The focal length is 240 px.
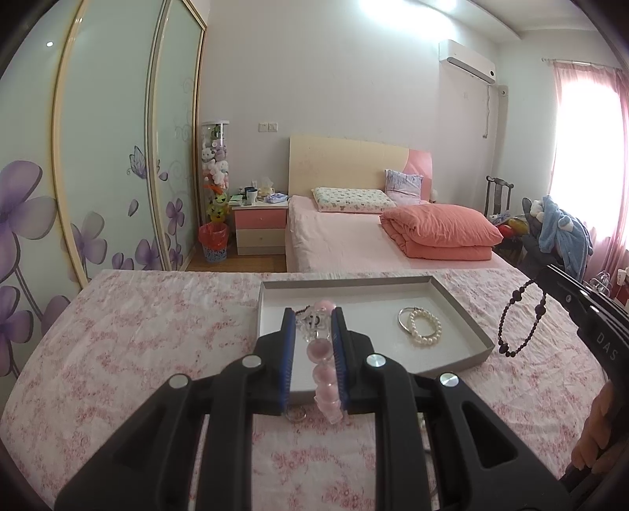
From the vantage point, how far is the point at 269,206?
6.329ft

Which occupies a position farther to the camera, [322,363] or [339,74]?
[339,74]

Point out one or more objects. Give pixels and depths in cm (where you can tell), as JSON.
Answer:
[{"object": "grey tray", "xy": [478, 342], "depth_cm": 29.5}, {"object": "black bead bracelet", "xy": [521, 318]}, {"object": "ring", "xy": [297, 415]}, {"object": "pearl bracelet", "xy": [425, 330]}, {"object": "pink bead bracelet", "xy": [325, 383]}, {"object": "counter", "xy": [130, 334], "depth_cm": 28.2}]

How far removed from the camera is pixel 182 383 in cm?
6.2

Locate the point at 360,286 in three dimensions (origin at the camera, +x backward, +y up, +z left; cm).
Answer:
(-42.2, -5.4, -8.3)

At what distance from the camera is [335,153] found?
209.4cm

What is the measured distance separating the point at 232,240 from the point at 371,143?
5.245 feet

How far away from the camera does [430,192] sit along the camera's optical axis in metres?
2.30

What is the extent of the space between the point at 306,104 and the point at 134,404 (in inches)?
91.98

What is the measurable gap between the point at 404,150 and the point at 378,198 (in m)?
0.69

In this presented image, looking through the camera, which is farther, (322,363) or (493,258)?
(493,258)

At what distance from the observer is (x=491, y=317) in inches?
14.34

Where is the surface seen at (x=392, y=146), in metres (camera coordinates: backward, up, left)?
(-2.124, 1.086, -0.775)

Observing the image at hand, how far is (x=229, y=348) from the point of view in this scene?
299 mm

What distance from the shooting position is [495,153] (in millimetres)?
2313

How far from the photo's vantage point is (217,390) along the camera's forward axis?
0.200 feet

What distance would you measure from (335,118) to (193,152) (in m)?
1.36
